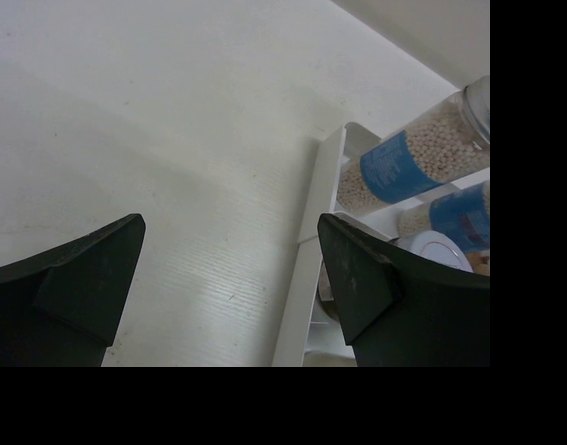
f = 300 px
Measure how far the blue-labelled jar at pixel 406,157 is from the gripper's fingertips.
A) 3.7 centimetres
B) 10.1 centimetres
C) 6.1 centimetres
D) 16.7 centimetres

D

